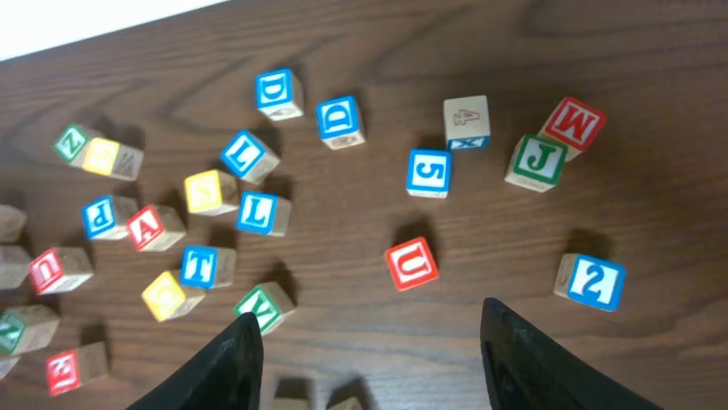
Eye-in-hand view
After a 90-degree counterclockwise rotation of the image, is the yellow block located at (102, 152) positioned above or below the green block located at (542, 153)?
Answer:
below
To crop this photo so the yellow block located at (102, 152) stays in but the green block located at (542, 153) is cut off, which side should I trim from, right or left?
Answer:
right
